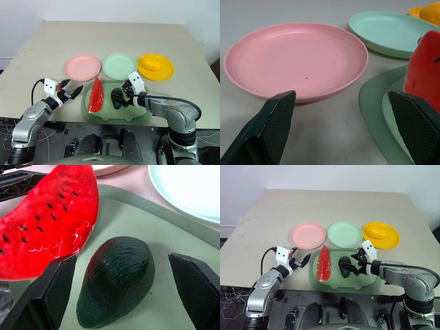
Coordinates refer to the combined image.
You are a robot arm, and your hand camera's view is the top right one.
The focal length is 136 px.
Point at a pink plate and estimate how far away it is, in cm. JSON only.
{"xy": [296, 58], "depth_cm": 22.1}
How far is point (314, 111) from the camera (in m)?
0.155
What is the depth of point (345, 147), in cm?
12.8
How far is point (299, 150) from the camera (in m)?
0.124
